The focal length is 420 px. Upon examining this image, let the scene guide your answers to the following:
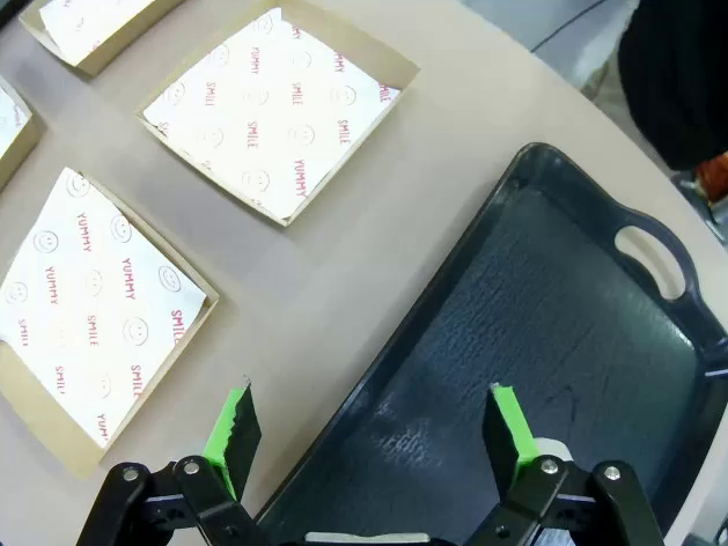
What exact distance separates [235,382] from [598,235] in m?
0.272

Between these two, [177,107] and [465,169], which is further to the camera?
[465,169]

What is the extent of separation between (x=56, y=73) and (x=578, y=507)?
1.359 ft

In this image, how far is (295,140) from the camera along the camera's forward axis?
25.5 cm

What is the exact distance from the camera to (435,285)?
0.233m

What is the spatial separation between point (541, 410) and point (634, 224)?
15.2cm

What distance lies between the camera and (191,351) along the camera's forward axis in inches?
9.18

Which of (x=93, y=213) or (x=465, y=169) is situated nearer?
(x=93, y=213)

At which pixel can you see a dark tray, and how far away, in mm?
(546, 319), 262 mm

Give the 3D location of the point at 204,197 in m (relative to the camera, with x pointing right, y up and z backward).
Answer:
(-0.101, 0.048, -0.250)

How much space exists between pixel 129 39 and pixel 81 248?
172 mm

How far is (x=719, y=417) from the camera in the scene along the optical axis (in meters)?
0.249

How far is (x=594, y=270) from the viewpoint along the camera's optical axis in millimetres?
276

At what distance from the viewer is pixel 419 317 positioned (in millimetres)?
236

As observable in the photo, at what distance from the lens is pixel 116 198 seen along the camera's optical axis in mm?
225

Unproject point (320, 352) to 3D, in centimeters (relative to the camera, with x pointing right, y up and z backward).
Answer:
(-2.6, -4.7, -24.4)

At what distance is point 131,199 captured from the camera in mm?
242

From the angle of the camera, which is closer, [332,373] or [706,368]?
[332,373]
